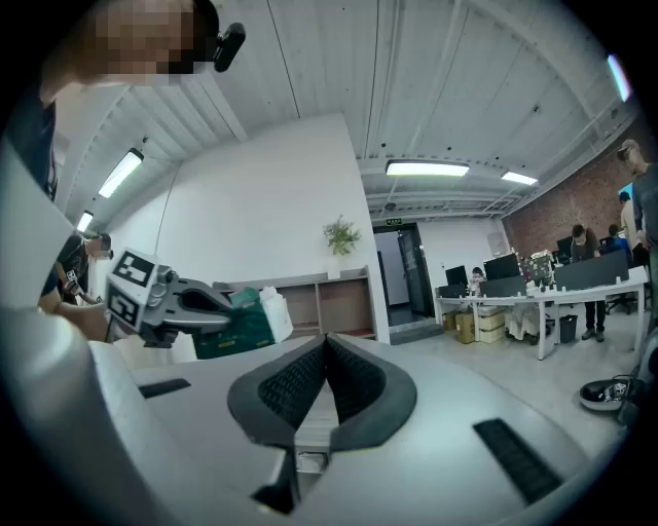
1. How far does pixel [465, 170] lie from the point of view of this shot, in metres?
The photo places pixel [465, 170] at a depth of 1.50 m.
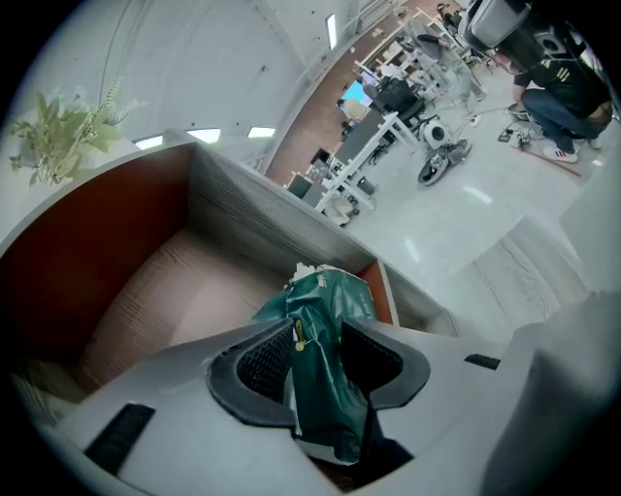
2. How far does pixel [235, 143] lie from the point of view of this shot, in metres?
The photo places pixel [235, 143] at a depth of 2.54 m.
